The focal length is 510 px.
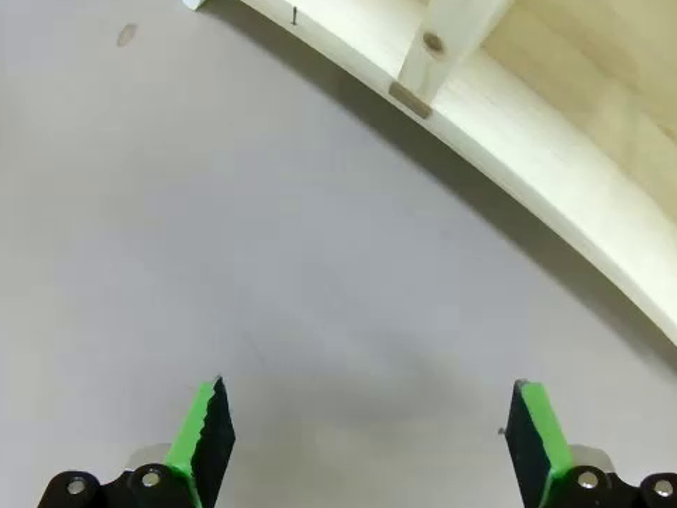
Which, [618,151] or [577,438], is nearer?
[618,151]

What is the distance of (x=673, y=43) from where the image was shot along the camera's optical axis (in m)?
0.22

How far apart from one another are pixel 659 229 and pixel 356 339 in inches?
6.22

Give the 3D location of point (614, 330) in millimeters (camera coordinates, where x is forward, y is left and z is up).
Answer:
(268, -162, -46)

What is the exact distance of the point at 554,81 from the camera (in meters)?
0.21

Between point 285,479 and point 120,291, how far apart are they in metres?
0.13

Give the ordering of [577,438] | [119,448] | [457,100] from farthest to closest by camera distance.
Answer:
[577,438], [119,448], [457,100]

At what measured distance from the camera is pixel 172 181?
256 mm

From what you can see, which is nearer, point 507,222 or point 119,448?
point 119,448

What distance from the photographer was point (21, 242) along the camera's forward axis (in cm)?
24.2

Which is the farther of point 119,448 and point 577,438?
point 577,438

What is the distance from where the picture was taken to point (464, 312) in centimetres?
26.1

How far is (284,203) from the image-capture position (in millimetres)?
260

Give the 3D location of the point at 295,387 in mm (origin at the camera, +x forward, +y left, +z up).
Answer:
(247, 21, -66)

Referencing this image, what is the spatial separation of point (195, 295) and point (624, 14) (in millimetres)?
270

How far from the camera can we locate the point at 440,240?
10.45 inches

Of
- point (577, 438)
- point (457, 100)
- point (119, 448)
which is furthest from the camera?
point (577, 438)

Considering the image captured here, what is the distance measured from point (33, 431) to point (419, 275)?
22.4cm

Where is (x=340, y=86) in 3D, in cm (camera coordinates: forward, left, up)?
(27.3, -0.1, 9.3)

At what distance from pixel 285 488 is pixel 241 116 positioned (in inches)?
7.70

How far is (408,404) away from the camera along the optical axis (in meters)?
0.25

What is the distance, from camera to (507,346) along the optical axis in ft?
0.85

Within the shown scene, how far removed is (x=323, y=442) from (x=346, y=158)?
0.15m
